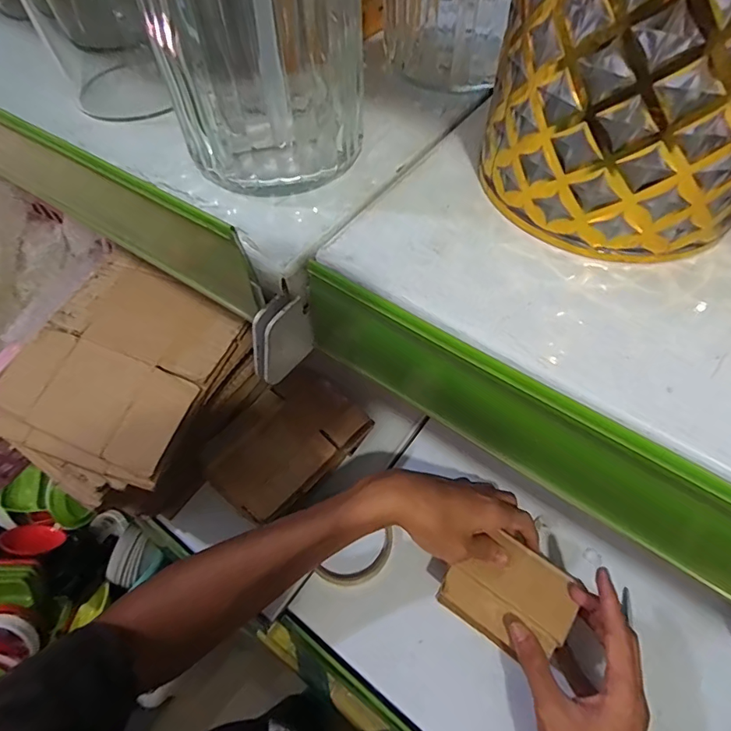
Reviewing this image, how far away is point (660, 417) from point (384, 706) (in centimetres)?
40.0

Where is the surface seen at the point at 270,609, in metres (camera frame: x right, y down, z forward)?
(-0.087, 0.221, 0.433)

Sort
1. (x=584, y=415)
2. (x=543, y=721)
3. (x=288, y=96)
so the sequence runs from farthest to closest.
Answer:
(x=543, y=721), (x=288, y=96), (x=584, y=415)

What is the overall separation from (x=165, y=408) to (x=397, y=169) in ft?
0.83

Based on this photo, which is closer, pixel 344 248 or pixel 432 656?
pixel 344 248

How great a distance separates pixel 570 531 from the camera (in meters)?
0.46

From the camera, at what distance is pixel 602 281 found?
16.2 cm

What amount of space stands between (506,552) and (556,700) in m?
0.10

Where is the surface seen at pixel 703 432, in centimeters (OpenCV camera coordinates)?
(9.3, 1.9, 13.1)

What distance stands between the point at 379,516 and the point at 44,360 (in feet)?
0.98

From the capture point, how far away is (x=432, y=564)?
17.67 inches

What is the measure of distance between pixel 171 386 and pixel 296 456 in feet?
0.44

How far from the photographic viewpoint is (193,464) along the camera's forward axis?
17.37 inches

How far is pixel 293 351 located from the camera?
194mm

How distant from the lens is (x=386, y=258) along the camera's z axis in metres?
0.17

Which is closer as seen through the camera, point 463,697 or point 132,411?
point 132,411

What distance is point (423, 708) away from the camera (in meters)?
0.40

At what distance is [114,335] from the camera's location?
39.6 centimetres

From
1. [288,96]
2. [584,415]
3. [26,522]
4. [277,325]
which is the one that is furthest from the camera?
[26,522]

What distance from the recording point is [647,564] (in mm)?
441

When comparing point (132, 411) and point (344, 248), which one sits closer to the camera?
point (344, 248)

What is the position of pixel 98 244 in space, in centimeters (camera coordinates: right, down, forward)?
(-27.3, -12.4, 48.6)

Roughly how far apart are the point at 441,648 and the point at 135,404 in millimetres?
327
